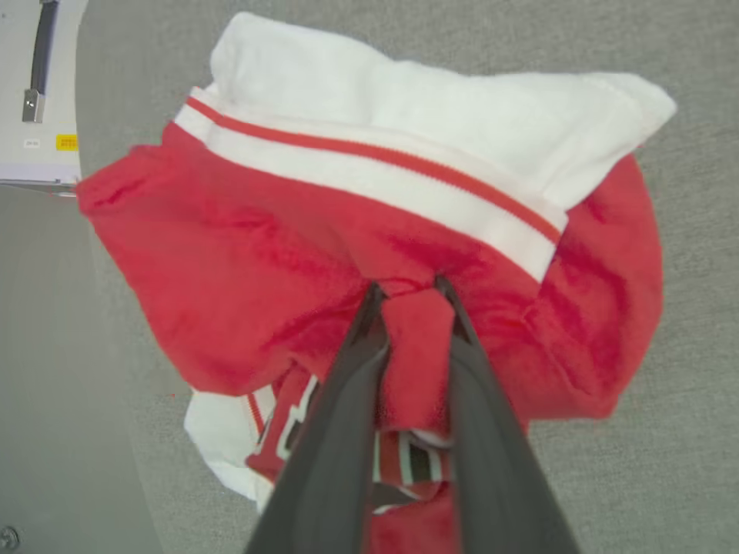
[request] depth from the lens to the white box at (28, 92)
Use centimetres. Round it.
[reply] ~48 centimetres.
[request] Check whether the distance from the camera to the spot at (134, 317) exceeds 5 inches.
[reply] Yep.
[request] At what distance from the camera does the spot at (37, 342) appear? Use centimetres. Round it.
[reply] ~71 centimetres.
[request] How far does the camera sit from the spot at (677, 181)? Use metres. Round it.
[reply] ~0.14 metres.
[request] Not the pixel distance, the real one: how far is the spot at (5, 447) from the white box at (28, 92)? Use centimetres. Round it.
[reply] ~68 centimetres.
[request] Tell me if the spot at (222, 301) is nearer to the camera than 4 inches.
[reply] Nope.
